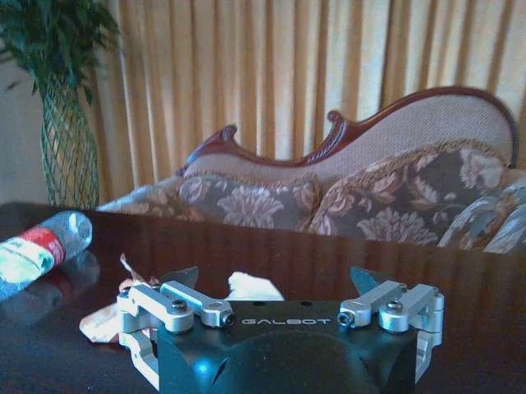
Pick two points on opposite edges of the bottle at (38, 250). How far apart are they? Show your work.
Real span ~ 6.2 cm
Opposite edges: (26, 231), (51, 270)
Span in the image = sqrt((51 - 26)**2 + (270 - 231)**2) = 46 px
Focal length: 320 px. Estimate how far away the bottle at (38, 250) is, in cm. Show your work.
Distance from the camera = focal length * real span / span in the image = 320 * 6.2 / 46 = 43.1 cm
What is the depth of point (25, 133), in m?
2.486
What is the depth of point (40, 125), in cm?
257.3
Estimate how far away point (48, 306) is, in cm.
36.9
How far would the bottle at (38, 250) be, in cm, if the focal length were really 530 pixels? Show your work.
Distance from the camera = focal length * real span / span in the image = 530 * 6.2 / 46 = 71.4 cm
